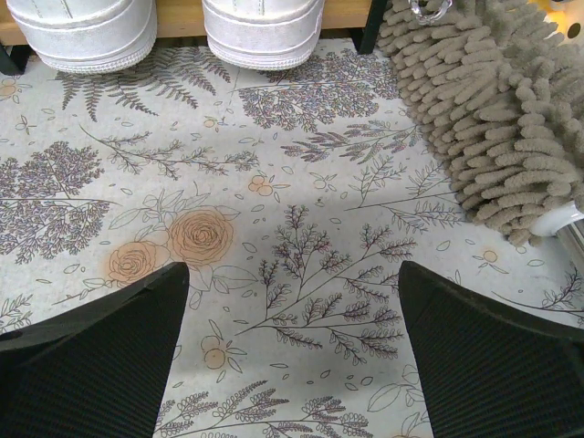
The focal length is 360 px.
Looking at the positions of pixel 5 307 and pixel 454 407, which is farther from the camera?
pixel 5 307

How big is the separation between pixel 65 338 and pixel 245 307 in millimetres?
128

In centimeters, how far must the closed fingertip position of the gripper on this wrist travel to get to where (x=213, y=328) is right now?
6.9

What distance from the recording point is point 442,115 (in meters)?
0.237

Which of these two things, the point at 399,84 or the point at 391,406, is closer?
the point at 391,406

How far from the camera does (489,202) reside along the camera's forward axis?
21.4cm

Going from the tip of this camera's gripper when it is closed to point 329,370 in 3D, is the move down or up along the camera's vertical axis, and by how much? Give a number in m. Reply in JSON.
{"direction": "down", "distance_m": 0.058}

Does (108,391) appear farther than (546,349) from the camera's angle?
Yes

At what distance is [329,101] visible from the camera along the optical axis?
10.82 inches

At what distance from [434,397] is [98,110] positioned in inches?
10.78

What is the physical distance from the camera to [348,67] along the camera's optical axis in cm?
29.5

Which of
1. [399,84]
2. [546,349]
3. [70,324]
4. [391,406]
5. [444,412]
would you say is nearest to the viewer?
[546,349]

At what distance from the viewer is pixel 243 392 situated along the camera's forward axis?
17.6 centimetres

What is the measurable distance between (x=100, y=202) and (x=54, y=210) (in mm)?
28

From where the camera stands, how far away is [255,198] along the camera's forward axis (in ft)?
0.752

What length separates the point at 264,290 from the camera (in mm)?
202

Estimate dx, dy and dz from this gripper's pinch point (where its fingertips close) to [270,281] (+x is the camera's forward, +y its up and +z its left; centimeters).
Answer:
(5.5, -1.5, 1.3)

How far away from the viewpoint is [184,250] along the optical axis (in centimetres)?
20.9

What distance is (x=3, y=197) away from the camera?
0.218 m

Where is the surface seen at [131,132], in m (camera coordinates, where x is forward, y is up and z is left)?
(0.248, 0.064, 0.114)

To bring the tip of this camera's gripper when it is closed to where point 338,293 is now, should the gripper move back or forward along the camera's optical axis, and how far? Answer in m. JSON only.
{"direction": "forward", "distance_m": 0.054}

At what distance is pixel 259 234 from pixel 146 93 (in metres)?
0.147

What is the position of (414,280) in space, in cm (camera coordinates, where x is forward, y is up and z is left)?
(13.0, -2.1, -4.5)

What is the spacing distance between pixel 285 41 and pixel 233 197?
0.340 ft

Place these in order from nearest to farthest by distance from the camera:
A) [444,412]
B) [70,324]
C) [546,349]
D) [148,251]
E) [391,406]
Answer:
[546,349]
[70,324]
[444,412]
[391,406]
[148,251]

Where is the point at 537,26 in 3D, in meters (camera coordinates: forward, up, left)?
(0.225, 0.127, -0.157)

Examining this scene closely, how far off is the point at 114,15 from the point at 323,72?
0.512ft
